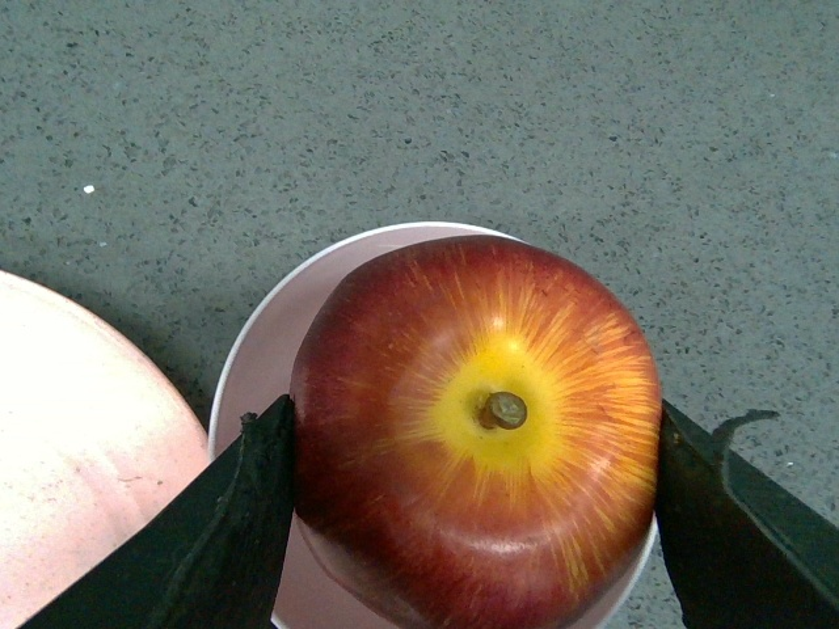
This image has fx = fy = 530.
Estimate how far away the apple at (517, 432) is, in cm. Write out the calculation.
Real span ≈ 6.1 cm
Opposite edges: (296, 432), (658, 432)
Span in the image = 658 - 296 = 362 px
Depth = focal length * real span / span in the image = 530 * 6.1 / 362 = 8.9 cm
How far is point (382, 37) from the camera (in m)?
0.24
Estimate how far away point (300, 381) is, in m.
0.09
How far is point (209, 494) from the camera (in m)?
0.07
